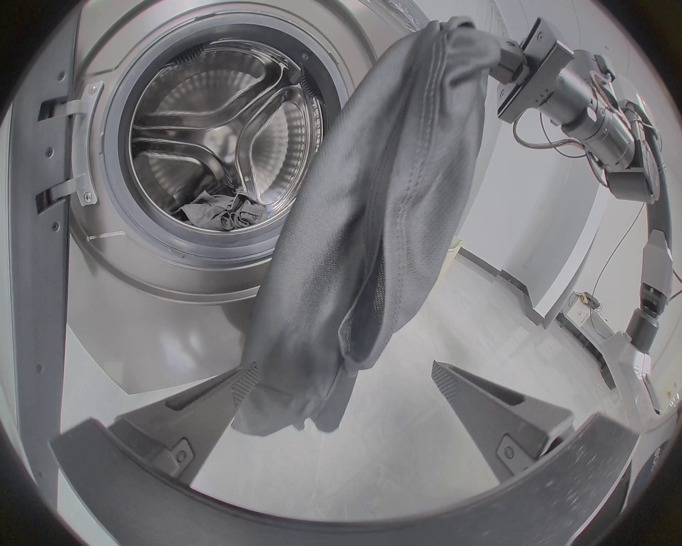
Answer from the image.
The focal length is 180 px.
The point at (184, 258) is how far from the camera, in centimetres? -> Approx. 20 centimetres
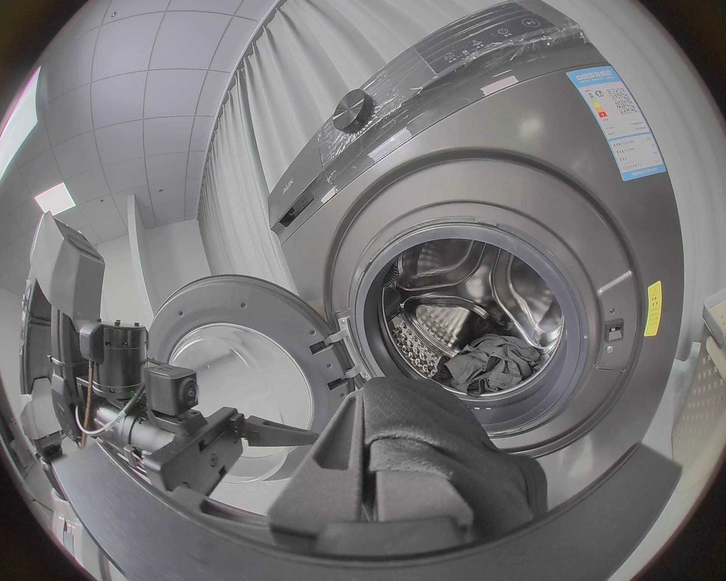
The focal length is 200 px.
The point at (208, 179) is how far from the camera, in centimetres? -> Approx. 220 centimetres
